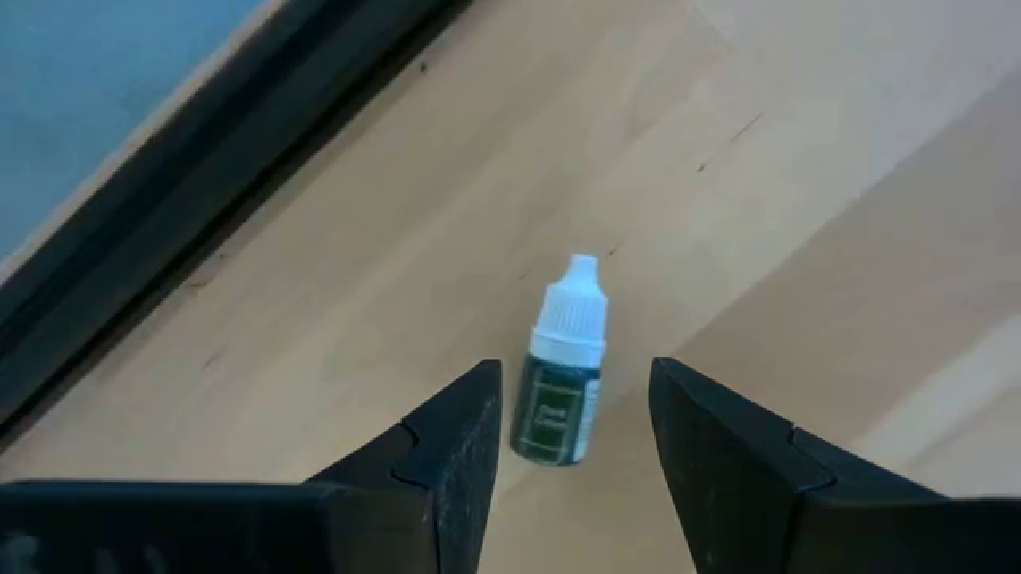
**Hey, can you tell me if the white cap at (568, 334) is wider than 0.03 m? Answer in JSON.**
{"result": false}

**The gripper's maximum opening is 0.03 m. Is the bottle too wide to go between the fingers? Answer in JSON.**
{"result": false}

